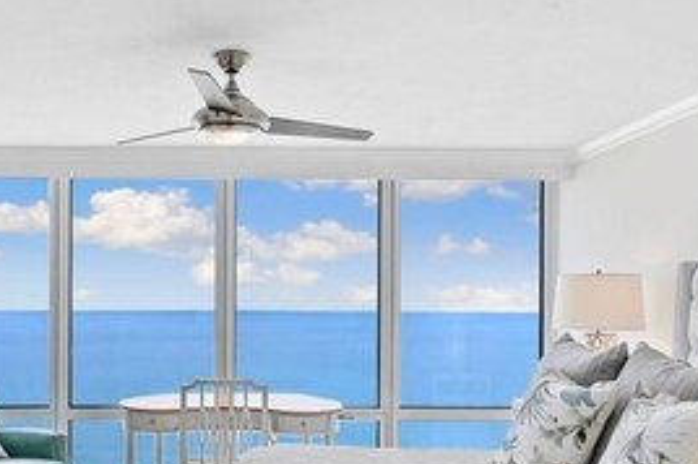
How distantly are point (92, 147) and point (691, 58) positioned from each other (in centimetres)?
339

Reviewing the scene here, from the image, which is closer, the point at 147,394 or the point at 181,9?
the point at 181,9

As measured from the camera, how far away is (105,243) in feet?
18.2

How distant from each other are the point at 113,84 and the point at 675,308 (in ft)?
9.16

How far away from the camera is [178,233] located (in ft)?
18.4

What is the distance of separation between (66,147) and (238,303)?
5.09ft

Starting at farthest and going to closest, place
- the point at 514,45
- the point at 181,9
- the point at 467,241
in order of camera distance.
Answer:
the point at 467,241 → the point at 514,45 → the point at 181,9

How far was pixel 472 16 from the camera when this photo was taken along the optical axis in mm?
3009

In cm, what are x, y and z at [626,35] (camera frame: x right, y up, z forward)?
(99, 71, 326)

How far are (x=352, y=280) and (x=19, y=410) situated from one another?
247 centimetres

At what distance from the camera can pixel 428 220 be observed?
5847 millimetres

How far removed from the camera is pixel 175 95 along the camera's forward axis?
3.91m

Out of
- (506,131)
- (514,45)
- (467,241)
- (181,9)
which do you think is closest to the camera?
(181,9)

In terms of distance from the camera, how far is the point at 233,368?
5.56 m

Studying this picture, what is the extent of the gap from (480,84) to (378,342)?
7.59ft

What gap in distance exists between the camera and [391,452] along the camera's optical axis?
341cm

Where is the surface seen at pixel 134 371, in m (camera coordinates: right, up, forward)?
(-1.51, -0.98, 5.54)

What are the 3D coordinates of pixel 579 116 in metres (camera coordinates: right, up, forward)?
(1.18, 0.59, 4.61)

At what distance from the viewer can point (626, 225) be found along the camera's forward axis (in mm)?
4860

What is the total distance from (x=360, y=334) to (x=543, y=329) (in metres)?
1.25

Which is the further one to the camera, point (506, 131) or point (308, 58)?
point (506, 131)

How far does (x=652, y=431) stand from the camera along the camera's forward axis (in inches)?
94.1
